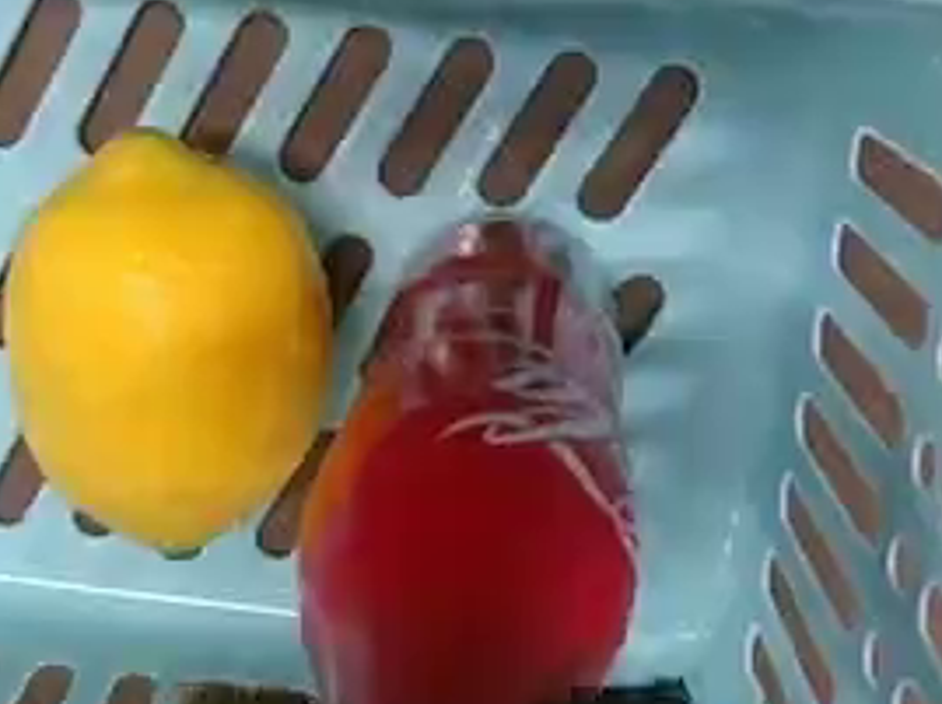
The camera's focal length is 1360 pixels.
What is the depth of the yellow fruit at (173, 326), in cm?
26.5
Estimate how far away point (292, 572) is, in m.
0.327
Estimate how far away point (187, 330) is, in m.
0.248
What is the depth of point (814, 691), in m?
0.270
